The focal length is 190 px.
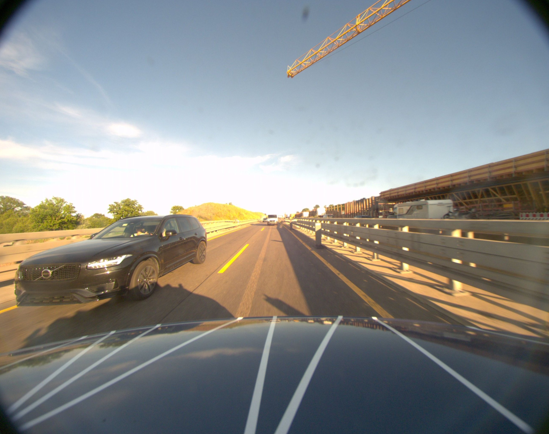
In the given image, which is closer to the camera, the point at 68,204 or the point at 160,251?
the point at 160,251

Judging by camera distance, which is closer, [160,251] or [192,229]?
[160,251]

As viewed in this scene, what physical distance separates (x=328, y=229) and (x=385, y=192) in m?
28.1

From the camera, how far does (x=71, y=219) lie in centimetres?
7845

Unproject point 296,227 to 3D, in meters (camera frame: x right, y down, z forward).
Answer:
(2.88, 1.39, 24.71)

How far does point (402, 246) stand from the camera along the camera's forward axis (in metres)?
4.45

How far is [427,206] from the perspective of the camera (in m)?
17.0

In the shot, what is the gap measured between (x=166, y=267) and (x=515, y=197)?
88.6 ft

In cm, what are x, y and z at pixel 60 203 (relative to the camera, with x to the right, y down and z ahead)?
(-8391, -530, 7664)

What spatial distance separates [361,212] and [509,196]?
24.9 m

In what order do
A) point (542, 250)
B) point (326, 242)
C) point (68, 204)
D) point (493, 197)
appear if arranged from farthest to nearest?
point (68, 204) → point (493, 197) → point (326, 242) → point (542, 250)

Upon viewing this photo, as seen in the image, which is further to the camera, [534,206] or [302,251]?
[534,206]

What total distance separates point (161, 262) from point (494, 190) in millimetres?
31001

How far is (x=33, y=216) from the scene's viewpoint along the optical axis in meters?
75.4

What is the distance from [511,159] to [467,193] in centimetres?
965

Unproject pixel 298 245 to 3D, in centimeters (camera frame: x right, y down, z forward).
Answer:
(145, 167, 1131)

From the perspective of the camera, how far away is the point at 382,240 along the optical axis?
527cm

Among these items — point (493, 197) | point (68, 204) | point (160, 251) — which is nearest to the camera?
point (160, 251)

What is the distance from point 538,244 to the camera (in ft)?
7.37

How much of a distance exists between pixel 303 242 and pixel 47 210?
108m

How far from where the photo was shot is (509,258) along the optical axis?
242 inches

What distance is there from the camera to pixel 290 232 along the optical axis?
19.3 metres

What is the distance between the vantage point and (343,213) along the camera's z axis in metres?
52.9
